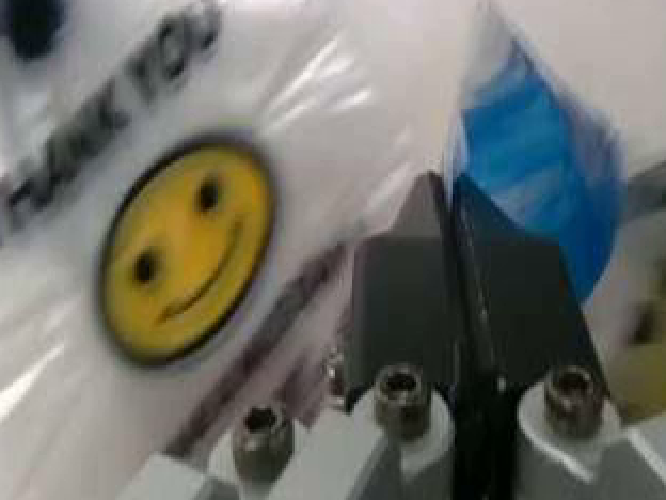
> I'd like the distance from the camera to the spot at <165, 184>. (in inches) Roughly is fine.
18 inches from the camera.
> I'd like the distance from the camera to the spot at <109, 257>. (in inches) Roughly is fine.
17 inches from the camera.
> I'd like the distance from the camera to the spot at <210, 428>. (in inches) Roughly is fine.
18 inches from the camera.
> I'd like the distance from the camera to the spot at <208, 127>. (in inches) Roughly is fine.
18 inches from the camera.
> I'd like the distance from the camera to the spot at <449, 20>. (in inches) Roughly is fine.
22 inches from the camera.
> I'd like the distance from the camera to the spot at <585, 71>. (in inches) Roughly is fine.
24 inches from the camera.
